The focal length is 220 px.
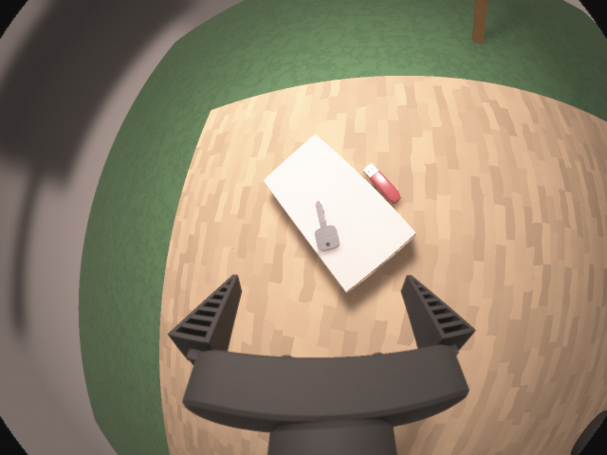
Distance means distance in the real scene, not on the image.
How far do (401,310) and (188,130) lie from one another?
2041 mm

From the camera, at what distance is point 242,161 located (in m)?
0.305

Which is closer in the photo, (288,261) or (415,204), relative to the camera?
(415,204)

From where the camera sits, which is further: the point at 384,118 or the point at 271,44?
the point at 271,44

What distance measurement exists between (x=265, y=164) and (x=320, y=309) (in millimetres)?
195

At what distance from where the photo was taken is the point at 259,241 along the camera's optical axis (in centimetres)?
26.2

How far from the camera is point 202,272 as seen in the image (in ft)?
0.945

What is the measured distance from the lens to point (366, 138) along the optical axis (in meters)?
0.239

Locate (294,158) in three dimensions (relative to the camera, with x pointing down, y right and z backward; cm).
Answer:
(-7.8, -1.0, -24.4)

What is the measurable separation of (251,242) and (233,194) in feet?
0.254

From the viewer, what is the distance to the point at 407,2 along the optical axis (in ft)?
3.677

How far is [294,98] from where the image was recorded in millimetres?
299

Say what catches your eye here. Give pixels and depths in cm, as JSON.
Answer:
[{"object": "box", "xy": [342, 209], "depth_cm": 20.9}, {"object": "USB stick", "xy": [382, 184], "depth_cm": 21.3}, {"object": "key", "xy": [325, 231], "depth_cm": 20.7}]

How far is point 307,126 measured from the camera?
275 millimetres

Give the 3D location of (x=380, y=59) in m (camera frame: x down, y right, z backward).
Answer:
(-1.067, 0.490, -1.066)

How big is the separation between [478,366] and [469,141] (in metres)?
0.240

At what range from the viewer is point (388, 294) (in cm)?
19.5

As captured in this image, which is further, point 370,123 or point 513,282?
point 370,123
